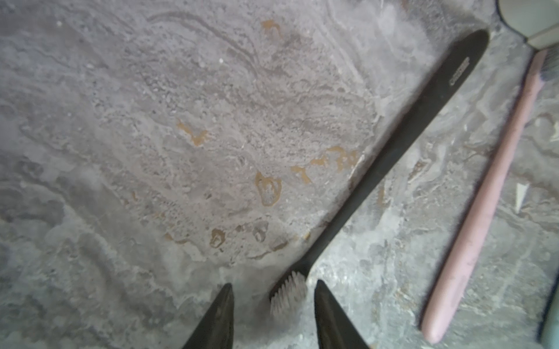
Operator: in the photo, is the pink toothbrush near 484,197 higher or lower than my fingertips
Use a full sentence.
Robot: The pink toothbrush near 484,197 is higher in the photo.
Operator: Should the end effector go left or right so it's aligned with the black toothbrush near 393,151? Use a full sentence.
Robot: Relative to the end effector, the black toothbrush near 393,151 falls on the right.
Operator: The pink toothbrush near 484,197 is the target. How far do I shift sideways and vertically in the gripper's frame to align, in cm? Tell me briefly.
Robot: Shift 12.5 cm right and 2.6 cm up.
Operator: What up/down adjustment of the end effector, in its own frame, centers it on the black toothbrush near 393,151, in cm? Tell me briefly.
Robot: Shift 5.2 cm up.
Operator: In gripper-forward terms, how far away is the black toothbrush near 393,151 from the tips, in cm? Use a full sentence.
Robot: The remaining forward travel before the fingers are even with the black toothbrush near 393,151 is 4.0 cm.
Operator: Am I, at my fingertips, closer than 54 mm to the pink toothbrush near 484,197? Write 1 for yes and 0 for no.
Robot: 0
